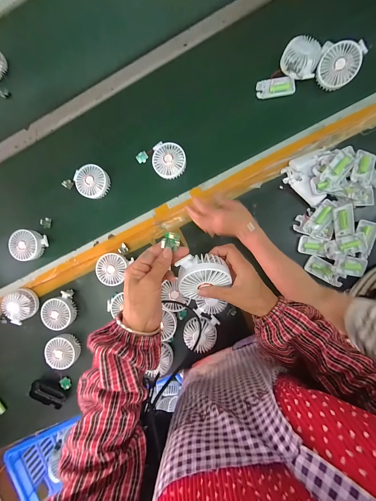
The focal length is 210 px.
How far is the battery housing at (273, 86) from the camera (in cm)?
53.9
